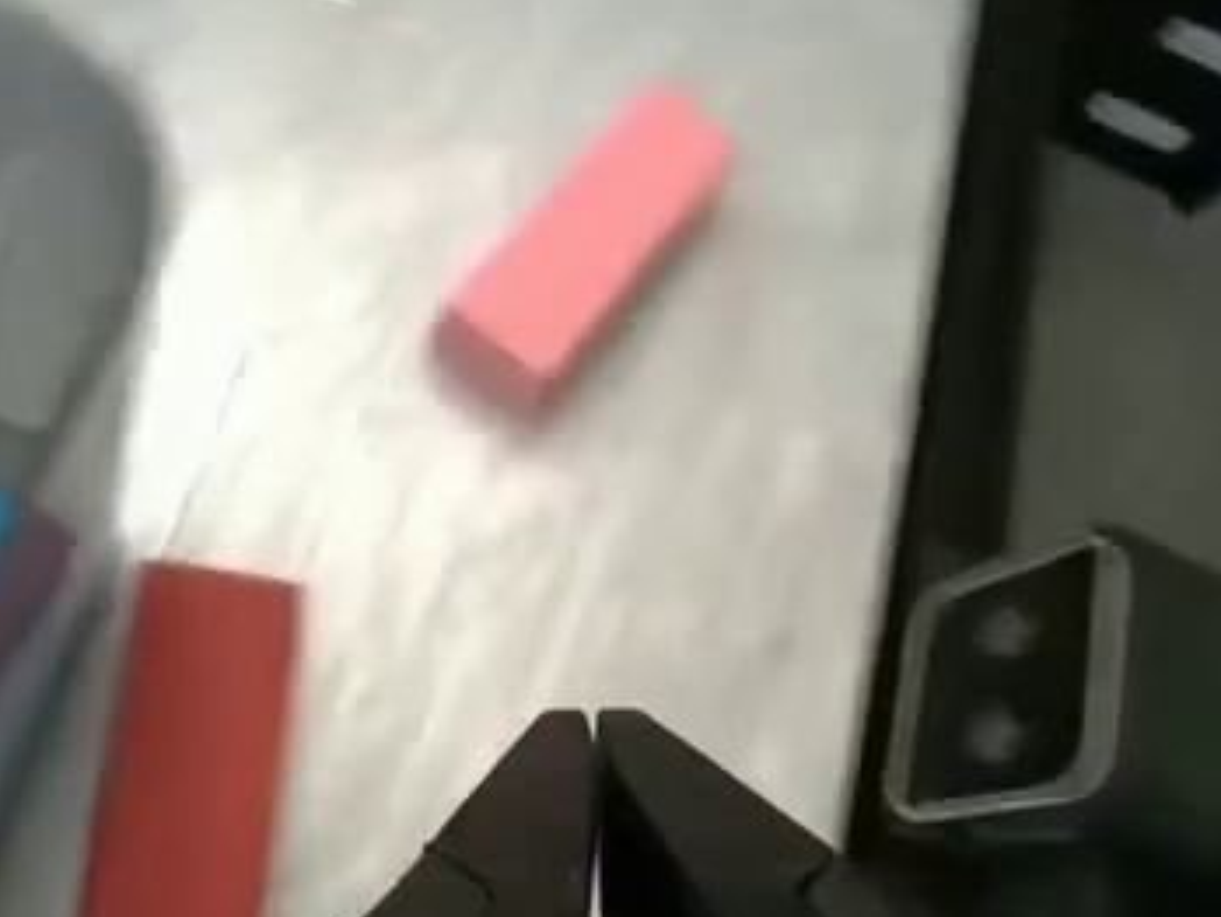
Q: Determine the physical width of the pink block at <589, 243>. (in centimeters) Format: JSON
A: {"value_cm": 2.5}
Q: In this picture, how far from the camera is the red block at <183, 771>? (in centimeters) Format: JSON
A: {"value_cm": 16.2}
Q: Tell me the distance from the viewpoint to the pink block at <589, 243>. (in centimeters) Format: JSON
A: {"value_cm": 20.9}
